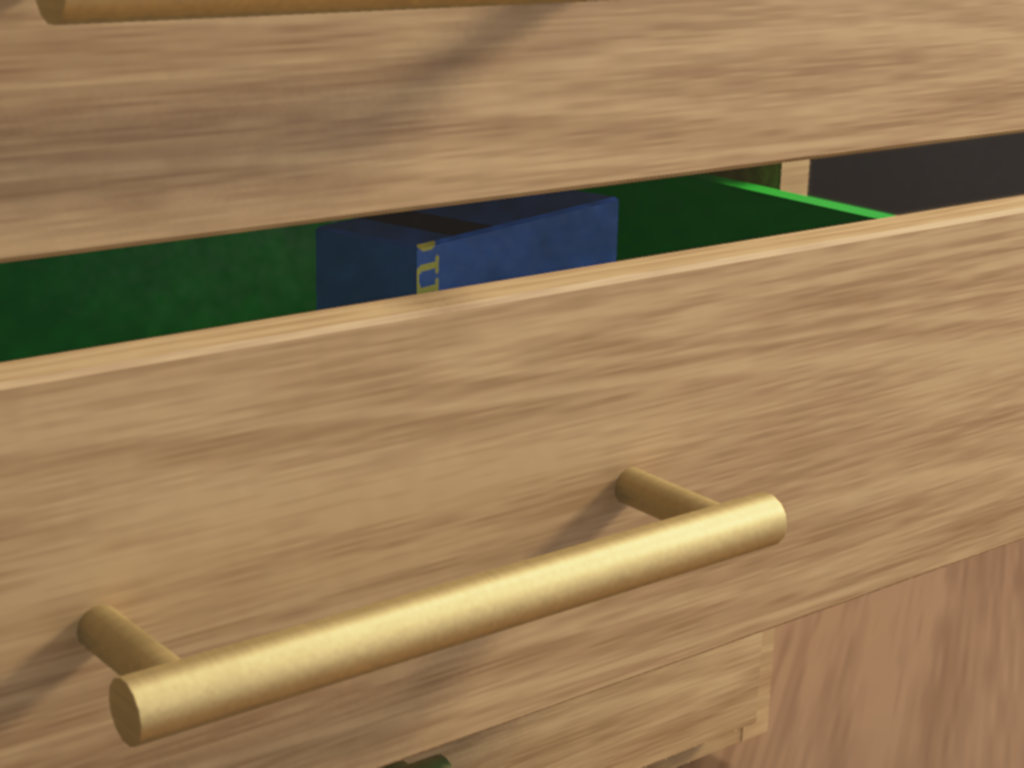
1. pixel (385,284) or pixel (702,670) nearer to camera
pixel (385,284)
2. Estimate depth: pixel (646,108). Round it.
36 centimetres
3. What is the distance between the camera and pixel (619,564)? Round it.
32 centimetres
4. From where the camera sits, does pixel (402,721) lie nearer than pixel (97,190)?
nope
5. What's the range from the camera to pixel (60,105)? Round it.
28 centimetres
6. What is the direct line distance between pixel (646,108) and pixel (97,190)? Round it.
12 centimetres
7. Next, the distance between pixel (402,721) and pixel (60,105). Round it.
14 centimetres
